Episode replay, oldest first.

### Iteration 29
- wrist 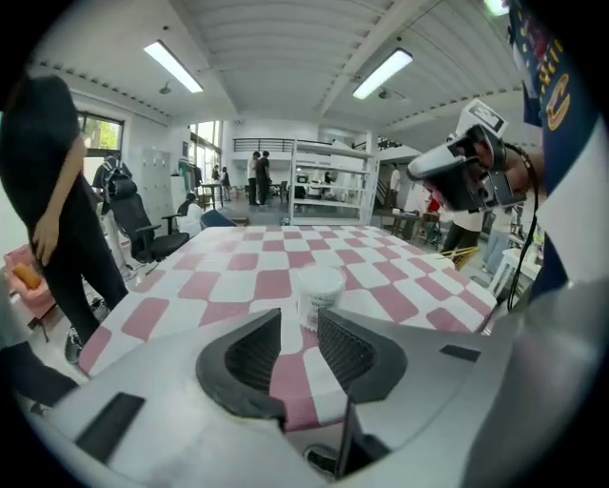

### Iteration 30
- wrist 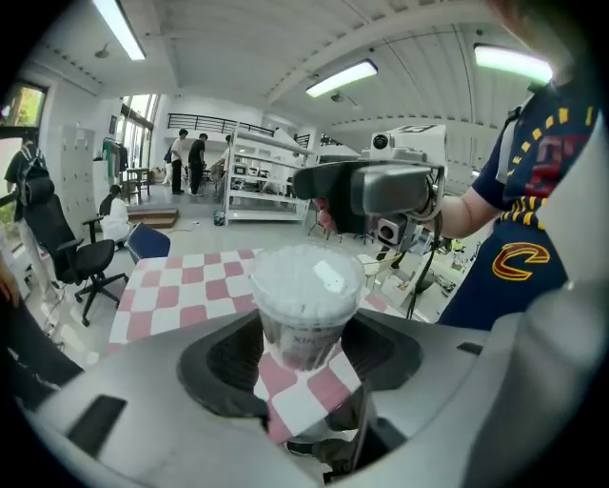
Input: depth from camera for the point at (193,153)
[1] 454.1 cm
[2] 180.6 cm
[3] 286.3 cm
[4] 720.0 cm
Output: 3
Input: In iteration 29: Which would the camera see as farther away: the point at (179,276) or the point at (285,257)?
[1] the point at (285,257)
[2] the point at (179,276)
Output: 1
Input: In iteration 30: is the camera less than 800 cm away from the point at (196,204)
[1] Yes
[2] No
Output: 1
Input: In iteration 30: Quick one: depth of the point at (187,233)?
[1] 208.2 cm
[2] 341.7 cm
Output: 1
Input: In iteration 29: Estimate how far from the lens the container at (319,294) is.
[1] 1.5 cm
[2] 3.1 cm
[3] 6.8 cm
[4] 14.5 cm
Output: 4
